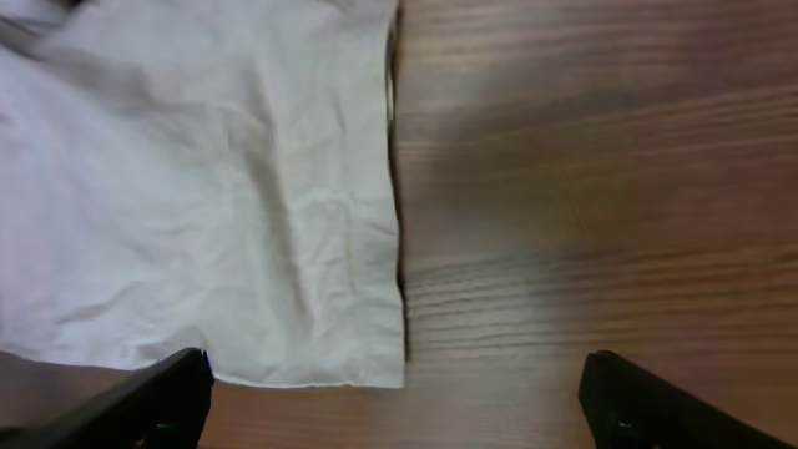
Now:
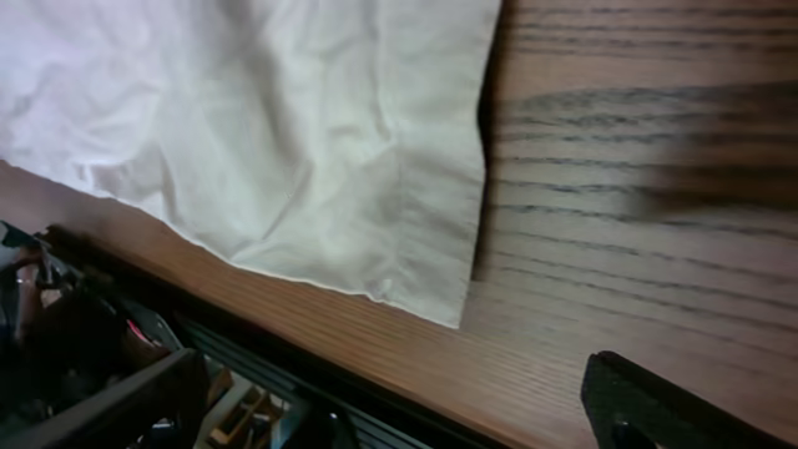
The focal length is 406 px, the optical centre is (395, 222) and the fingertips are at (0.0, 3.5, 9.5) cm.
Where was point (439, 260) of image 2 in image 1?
[387, 350]
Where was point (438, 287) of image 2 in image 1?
[389, 366]
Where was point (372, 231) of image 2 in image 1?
[350, 344]
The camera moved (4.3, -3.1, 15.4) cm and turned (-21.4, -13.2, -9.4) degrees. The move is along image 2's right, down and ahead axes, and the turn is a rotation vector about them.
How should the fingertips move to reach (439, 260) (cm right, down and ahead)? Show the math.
In image 1: (387, 350)
Lens distortion: small
Corrected for the turn = (387, 350) rotated by (21.4, 13.2, 9.4) degrees = (473, 200)
Disparity in y = 200 - 260 = -60 px
Pixels from centre = 200 - 222 = -22 px
Depth = (focal length * move down - pixels from centre * move ahead) / disparity = (406 * (-3.1) - (-22) * 15.4) / (-60) = (-1258.6 - (-338.8)) / (-60) = -919.8 / (-60) = 15.3 cm
Right of the camera = (x - centre x) * depth / focal length = (439 - 395) * 15.3 / 406 = 1.7 cm
Down from the camera = (y - centre y) * depth / focal length = (260 - 222) * 15.3 / 406 = 1.4 cm
From the fingertips = (right, down, depth) - fingertips = (1.7, 1.4, 15.3) - (0.0, 3.5, 9.5) = (1.7, -2.1, 5.8) cm
Is that point where the fingertips would close? no
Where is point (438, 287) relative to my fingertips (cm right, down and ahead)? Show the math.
In image 1: (389, 366)
Lens distortion: small
Corrected for the turn = (389, 366) rotated by (21.4, 13.2, 9.4) degrees = (472, 215)
Disparity in y = 215 - 287 = -72 px
Pixels from centre = 215 - 222 = -7 px
Depth = (focal length * move down - pixels from centre * move ahead) / disparity = (406 * (-3.1) - (-7) * 15.4) / (-72) = (-1258.6 - (-107.8)) / (-72) = -1150.8 / (-72) = 16.0 cm
Right of the camera = (x - centre x) * depth / focal length = (438 - 395) * 16.0 / 406 = 1.7 cm
Down from the camera = (y - centre y) * depth / focal length = (287 - 222) * 16.0 / 406 = 2.6 cm
From the fingertips = (right, down, depth) - fingertips = (1.7, 2.6, 16.0) - (0.0, 3.5, 9.5) = (1.7, -0.9, 6.5) cm
Is that point where the fingertips would close? no
